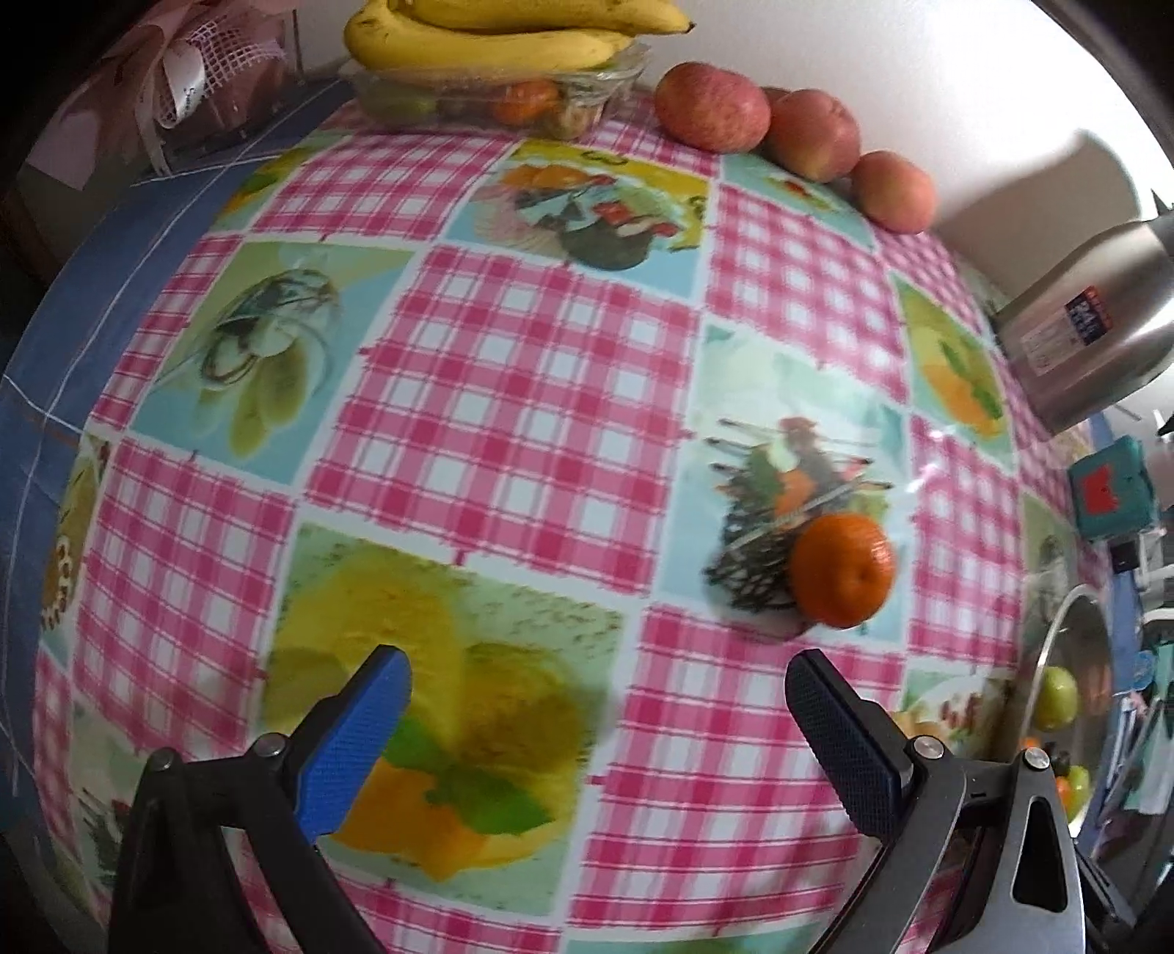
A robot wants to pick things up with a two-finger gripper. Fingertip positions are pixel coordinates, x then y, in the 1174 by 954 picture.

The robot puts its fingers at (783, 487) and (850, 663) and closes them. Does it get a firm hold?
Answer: Yes

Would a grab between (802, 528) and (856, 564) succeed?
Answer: No

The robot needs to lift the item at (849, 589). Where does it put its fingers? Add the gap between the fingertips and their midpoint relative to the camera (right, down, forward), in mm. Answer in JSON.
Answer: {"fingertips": [[807, 496], [834, 658]], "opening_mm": 61, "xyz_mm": [82, 22, 147]}

